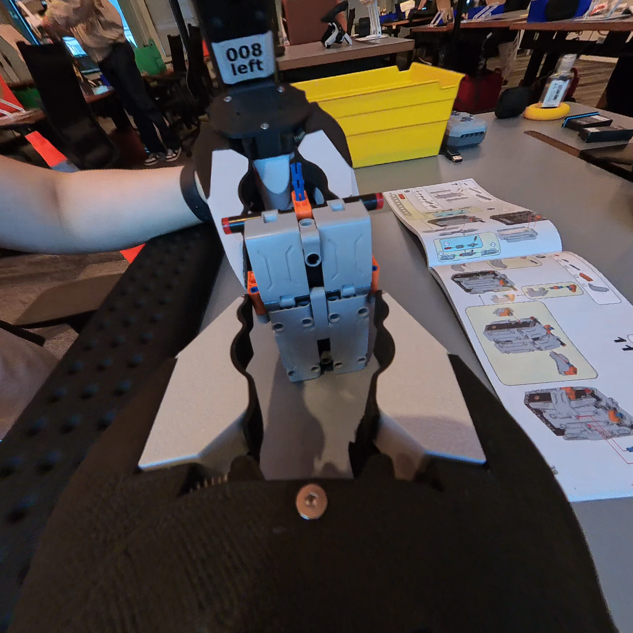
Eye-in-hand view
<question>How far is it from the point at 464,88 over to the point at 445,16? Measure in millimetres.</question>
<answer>1116</answer>
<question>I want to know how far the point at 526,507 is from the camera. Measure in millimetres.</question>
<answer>53</answer>
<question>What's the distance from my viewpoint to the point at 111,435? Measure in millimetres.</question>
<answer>66</answer>
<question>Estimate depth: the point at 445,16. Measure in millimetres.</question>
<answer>3175</answer>
